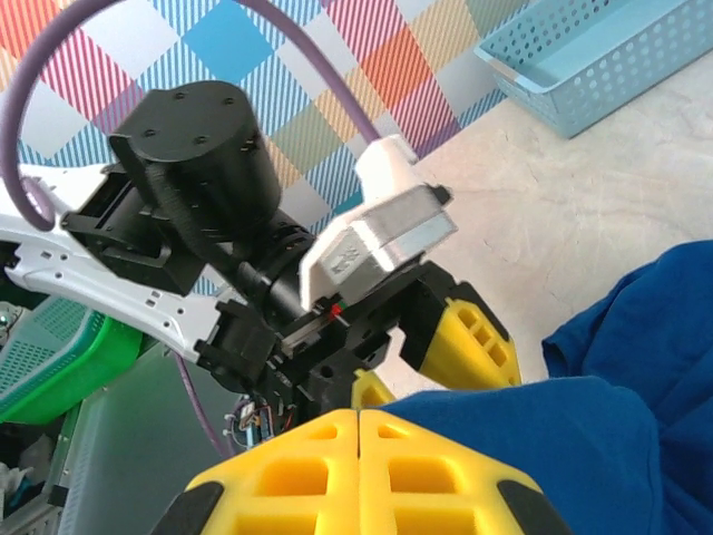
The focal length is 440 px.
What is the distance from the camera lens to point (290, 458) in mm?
71

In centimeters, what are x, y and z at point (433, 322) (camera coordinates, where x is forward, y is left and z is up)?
(23.0, -4.3, -2.8)

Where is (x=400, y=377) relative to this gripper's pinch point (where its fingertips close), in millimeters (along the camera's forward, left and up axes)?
(379, -52, -81)

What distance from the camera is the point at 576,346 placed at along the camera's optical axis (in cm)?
36.1

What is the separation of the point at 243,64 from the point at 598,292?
1.722 ft

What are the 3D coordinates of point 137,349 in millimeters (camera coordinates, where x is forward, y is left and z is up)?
(828, 407, -153)

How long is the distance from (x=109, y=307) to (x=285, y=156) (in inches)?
14.58

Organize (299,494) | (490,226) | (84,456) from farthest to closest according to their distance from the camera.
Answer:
(84,456) → (490,226) → (299,494)

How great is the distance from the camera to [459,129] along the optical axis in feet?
2.446

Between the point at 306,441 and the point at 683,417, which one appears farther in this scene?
the point at 683,417

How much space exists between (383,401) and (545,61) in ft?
2.160

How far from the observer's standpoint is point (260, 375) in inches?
18.13

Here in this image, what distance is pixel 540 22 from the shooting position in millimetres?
626

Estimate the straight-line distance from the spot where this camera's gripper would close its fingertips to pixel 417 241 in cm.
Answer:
8.6

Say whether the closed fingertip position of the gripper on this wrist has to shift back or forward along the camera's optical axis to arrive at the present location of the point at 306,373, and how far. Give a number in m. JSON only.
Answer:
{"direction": "forward", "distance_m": 0.107}

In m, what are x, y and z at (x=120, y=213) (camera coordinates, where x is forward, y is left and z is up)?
(0.254, 0.135, 0.032)

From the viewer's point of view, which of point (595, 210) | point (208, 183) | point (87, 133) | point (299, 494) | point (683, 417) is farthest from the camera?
point (87, 133)

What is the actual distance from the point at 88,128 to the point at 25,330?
62.6 cm

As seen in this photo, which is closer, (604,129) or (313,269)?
(313,269)

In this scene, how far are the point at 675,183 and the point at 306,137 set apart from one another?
0.484 m

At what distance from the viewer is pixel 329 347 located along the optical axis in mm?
206

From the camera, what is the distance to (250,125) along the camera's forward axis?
19.3cm

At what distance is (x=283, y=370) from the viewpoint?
20.1cm

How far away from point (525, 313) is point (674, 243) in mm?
143

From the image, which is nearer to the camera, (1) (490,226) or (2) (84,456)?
(1) (490,226)

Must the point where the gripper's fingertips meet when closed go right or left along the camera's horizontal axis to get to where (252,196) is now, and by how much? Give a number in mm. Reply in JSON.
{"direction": "left", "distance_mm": 49}

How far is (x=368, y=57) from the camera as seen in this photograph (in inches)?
25.16
